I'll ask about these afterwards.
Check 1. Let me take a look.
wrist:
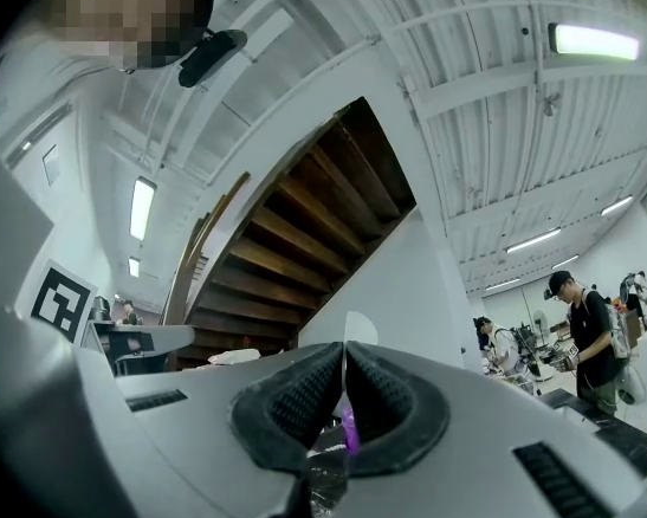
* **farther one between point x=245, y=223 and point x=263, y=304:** point x=263, y=304
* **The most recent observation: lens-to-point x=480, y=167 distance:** 4.3 feet
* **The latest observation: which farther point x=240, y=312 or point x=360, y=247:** point x=360, y=247
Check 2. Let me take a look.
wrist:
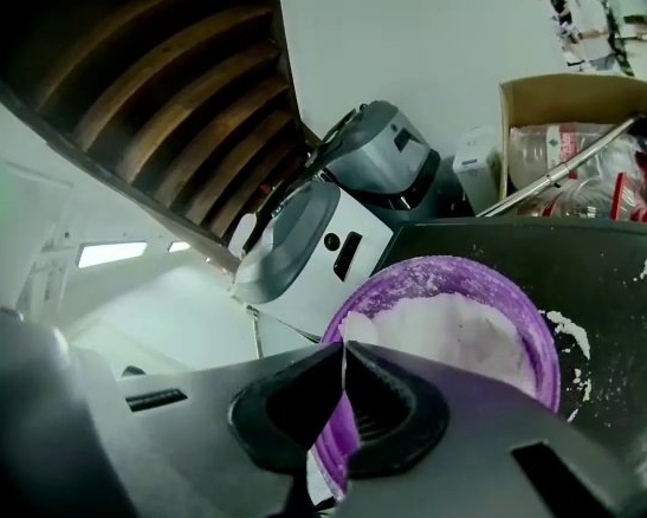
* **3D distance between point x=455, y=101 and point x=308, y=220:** 3.1 feet
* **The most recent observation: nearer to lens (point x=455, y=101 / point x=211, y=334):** point x=455, y=101
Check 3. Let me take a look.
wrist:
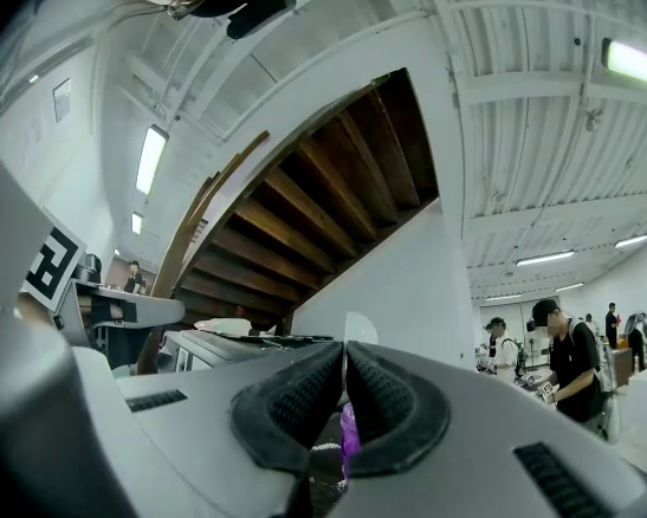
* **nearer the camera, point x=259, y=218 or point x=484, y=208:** point x=259, y=218
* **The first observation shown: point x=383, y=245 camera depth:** 6.1 feet
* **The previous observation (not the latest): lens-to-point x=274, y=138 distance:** 4.3 feet
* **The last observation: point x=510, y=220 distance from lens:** 5.2 feet
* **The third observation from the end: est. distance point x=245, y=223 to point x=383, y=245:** 4.5 feet
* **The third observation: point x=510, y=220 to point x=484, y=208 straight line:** 1.6 feet
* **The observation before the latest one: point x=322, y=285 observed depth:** 1.7 feet
